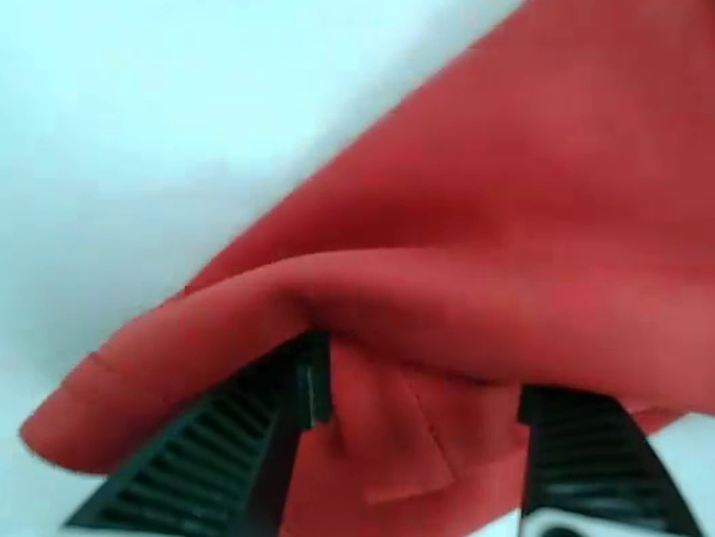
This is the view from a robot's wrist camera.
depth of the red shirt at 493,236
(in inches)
5.2 inches

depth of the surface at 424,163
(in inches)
5.0 inches

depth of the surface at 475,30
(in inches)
4.6 inches

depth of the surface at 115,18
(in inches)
4.6 inches

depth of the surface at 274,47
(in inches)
4.7 inches

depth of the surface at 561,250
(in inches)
5.2 inches

